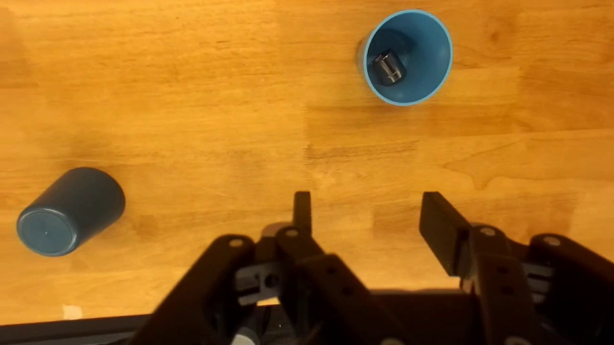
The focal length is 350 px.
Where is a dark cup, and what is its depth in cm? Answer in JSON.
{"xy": [79, 206], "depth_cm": 33.9}
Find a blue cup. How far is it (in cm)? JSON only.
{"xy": [428, 59], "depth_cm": 32.6}
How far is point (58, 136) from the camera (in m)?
0.384
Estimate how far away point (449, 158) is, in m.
0.425
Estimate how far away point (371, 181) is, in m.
0.428
